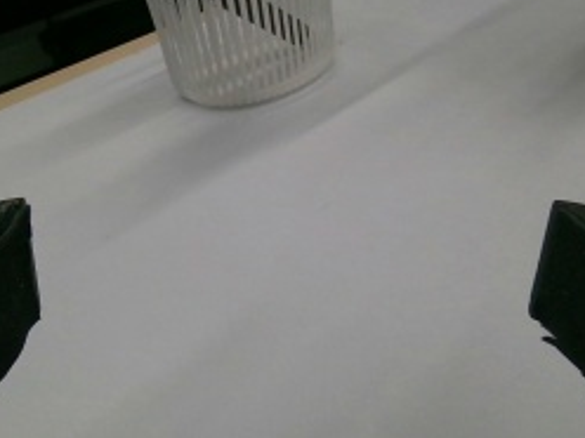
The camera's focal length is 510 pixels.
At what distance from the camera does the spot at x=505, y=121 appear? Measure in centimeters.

Depth: 30.9 centimeters.

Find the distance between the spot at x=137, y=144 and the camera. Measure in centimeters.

About 33.3 centimeters from the camera.

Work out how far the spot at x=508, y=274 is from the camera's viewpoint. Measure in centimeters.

21.5 centimeters.

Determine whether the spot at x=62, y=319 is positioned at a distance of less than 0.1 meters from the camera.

No

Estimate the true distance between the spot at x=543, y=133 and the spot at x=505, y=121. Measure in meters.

That's roughly 0.022 meters.

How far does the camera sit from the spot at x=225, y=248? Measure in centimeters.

It's 24.3 centimeters away.

